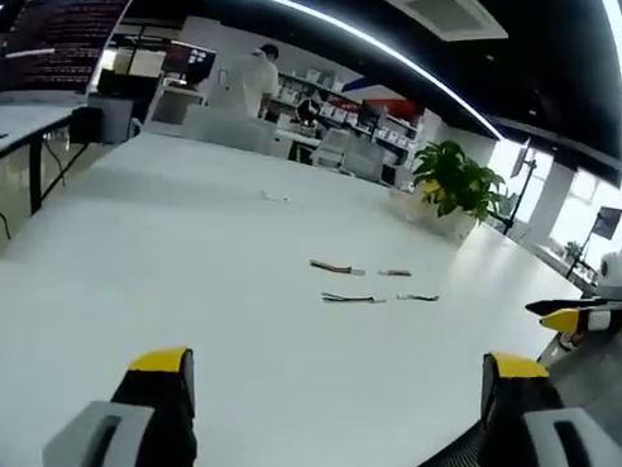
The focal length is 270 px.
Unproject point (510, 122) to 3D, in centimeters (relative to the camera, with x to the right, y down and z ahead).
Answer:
(398.8, -230.9, 396.9)

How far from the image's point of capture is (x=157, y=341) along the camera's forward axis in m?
0.19

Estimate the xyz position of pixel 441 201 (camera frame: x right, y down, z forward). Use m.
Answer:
(0.423, -0.103, 0.790)

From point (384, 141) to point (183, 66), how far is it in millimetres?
4757

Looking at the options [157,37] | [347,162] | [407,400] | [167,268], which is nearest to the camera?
[407,400]

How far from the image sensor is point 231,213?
1.573ft

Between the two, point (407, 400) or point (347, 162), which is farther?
point (347, 162)

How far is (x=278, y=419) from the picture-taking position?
164 mm

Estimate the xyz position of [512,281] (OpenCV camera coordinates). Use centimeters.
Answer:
(61.2, 15.2, 63.8)

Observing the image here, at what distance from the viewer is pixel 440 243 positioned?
746mm

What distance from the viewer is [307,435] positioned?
0.16 metres

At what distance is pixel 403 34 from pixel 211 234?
422.8 cm

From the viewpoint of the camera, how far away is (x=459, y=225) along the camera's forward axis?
795mm

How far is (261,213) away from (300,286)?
0.23 meters

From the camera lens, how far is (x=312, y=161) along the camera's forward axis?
308.2 cm

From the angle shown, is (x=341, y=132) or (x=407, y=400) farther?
(x=341, y=132)

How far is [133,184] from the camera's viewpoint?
45.2 cm

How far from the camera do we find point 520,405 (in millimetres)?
57

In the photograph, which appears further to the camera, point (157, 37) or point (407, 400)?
point (157, 37)

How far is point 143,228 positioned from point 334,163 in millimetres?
2830

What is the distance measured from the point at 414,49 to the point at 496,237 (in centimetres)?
369.4

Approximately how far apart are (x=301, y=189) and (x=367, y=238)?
30.2 cm

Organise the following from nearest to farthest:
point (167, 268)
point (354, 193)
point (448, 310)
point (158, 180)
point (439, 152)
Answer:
point (167, 268)
point (448, 310)
point (158, 180)
point (439, 152)
point (354, 193)
